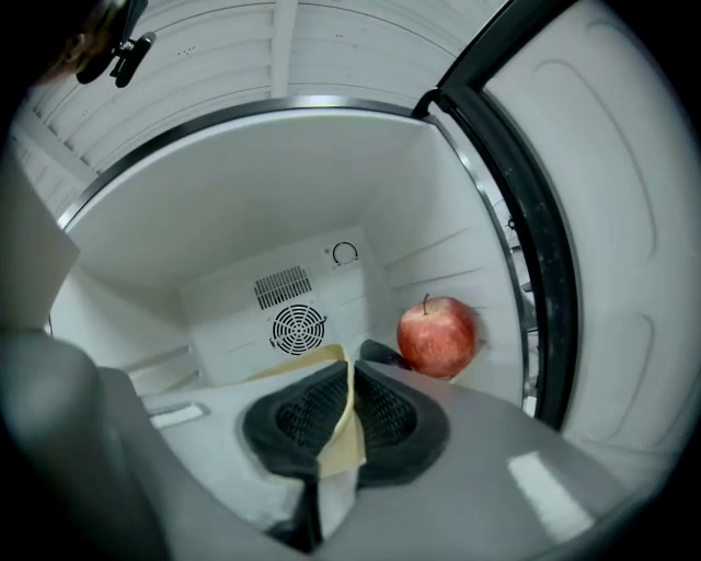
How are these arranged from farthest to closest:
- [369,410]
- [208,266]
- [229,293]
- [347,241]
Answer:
1. [347,241]
2. [229,293]
3. [208,266]
4. [369,410]

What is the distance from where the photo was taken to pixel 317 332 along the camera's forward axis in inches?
10.20

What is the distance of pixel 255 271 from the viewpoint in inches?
9.87

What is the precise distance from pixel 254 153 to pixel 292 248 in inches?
7.45

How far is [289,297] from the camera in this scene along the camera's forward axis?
25.9 cm

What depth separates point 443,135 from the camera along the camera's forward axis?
0.372 feet

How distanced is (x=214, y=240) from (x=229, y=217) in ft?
0.148

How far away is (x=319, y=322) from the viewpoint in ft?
0.865

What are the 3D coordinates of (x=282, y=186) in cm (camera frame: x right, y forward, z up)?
(-6.5, 13.8, 8.6)

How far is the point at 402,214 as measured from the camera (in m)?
0.204

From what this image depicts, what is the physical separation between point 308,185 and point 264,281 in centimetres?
17.3

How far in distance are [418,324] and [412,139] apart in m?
0.181

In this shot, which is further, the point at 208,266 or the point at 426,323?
the point at 208,266

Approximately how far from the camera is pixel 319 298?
27.2 centimetres

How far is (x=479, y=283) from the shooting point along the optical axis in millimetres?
141

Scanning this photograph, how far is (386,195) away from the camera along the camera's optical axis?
0.704 ft

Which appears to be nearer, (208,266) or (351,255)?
(208,266)

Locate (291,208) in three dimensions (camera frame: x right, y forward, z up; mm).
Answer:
(-70, 180, 81)

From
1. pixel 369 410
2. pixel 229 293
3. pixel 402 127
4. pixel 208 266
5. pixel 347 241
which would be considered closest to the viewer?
pixel 369 410

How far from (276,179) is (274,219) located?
67mm

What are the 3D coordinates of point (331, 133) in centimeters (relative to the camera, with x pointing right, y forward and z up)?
(-1.5, 10.2, 11.0)

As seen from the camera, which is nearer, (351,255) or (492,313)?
(492,313)
